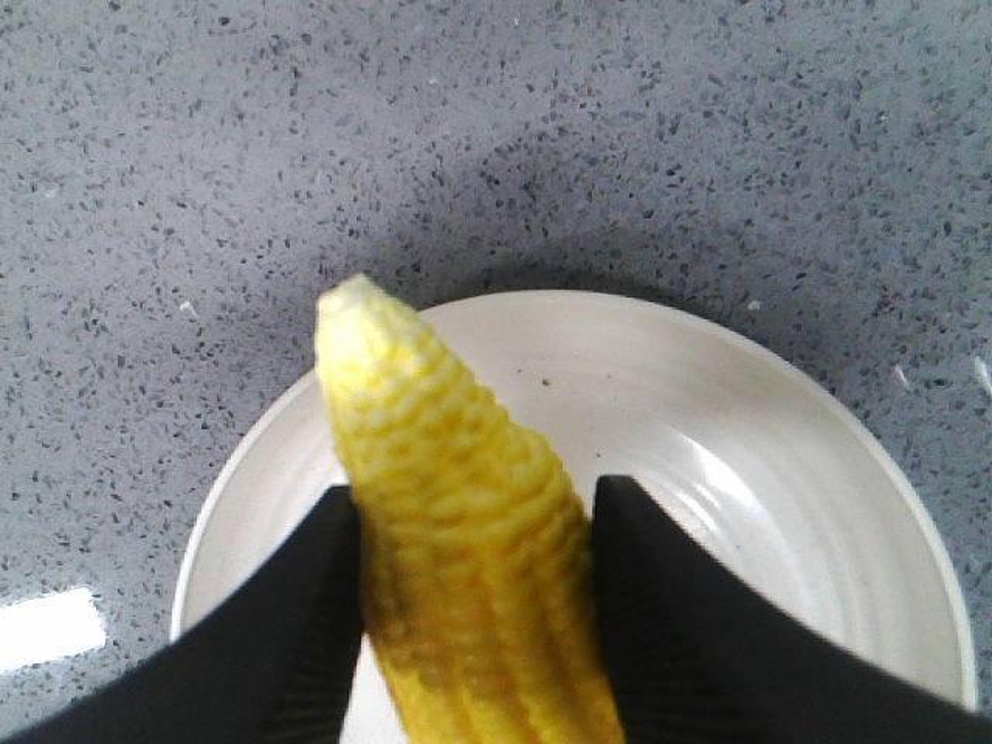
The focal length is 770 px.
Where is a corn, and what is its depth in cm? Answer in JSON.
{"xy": [476, 554], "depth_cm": 10.5}
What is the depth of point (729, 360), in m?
0.18
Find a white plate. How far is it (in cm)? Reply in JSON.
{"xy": [639, 388], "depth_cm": 19.7}
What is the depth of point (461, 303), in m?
0.19
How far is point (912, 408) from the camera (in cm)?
20.2
